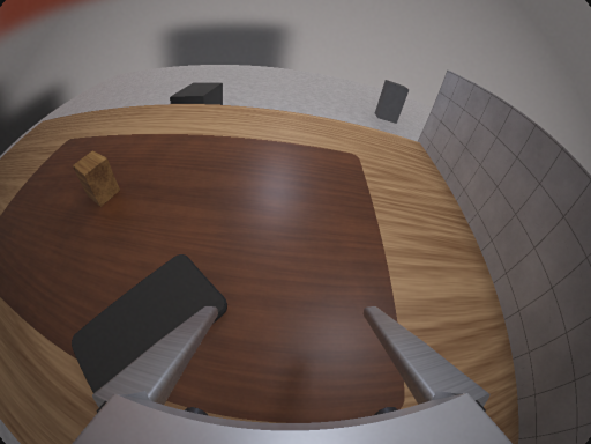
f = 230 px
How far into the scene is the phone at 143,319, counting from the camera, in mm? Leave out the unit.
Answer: 147
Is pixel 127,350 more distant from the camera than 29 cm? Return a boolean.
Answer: false
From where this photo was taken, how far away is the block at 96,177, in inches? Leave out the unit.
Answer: 7.9
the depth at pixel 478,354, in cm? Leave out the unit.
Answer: 16.2
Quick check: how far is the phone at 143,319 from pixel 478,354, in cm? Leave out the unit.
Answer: 33.5
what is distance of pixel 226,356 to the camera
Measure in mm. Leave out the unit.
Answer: 150
